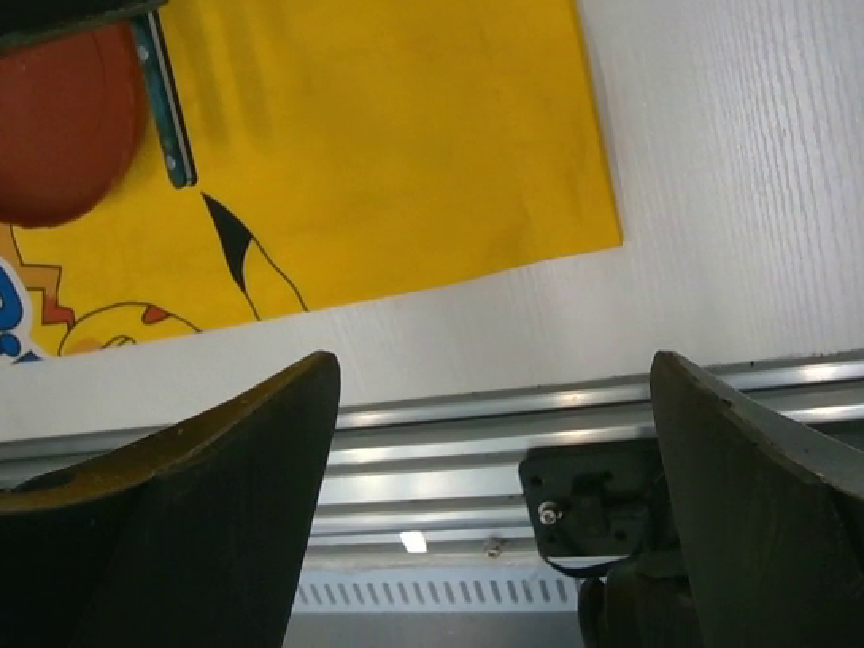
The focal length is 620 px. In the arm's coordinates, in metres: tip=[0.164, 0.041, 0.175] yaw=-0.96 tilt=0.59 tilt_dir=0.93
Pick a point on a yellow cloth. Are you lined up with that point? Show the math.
Yellow cloth: pixel (375, 40)
Where the gripper would land: (567, 212)
Error right in the picture ≈ -0.093 m
Error up in the picture ≈ 0.078 m
Picture right, in the arm's axes = (cos(yaw), sin(yaw)) = (cos(-0.96), sin(-0.96)) = (0.574, -0.819)
Picture up, in the arm's axes = (-sin(yaw), cos(yaw)) = (0.819, 0.574)
Move = error right · picture right + error up · picture up = -0.093 · (0.574, -0.819) + 0.078 · (0.819, 0.574) = (0.011, 0.121) m
New position = tip + move = (0.164, 0.041) + (0.011, 0.121) = (0.175, 0.162) m
Distance to move = √(0.011² + 0.121²) = 0.121 m
Lined up (within 0.02 m)? 0.121 ≥ 0.02, so no
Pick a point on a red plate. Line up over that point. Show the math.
Red plate: pixel (72, 91)
Where the gripper would land: (567, 212)
Error right in the picture ≈ -0.268 m
Error up in the picture ≈ 0.053 m
Picture right, in the arm's axes = (cos(yaw), sin(yaw)) = (cos(-0.96), sin(-0.96)) = (0.574, -0.819)
Picture up, in the arm's axes = (-sin(yaw), cos(yaw)) = (0.819, 0.574)
Move = error right · picture right + error up · picture up = -0.268 · (0.574, -0.819) + 0.053 · (0.819, 0.574) = (-0.110, 0.250) m
New position = tip + move = (0.164, 0.041) + (-0.110, 0.250) = (0.054, 0.291) m
Distance to move = √((-0.110)² + 0.250²) = 0.273 m
Already lined up (within 0.02 m)? 0.273 ≥ 0.02, so no
